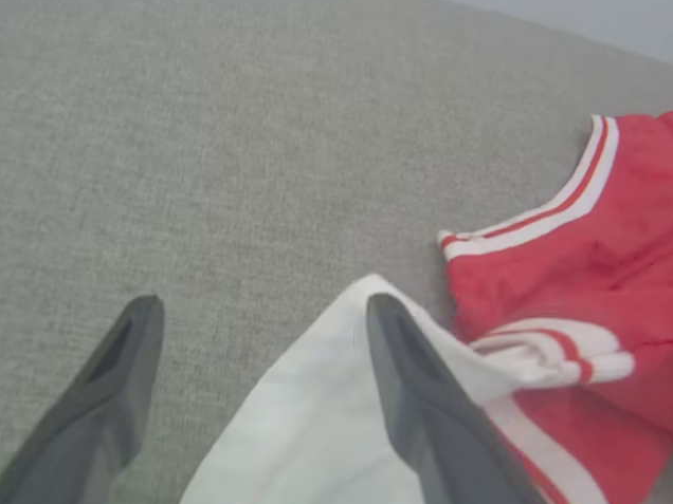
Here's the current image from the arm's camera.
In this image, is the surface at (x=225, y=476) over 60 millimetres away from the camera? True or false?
True
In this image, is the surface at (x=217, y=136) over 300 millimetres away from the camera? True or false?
False
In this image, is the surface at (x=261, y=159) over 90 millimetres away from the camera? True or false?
True
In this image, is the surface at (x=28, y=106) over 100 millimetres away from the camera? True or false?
True
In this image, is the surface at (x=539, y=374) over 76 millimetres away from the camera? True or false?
True
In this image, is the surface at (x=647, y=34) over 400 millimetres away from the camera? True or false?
True
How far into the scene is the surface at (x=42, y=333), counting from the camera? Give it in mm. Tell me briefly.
Looks like 140 millimetres.
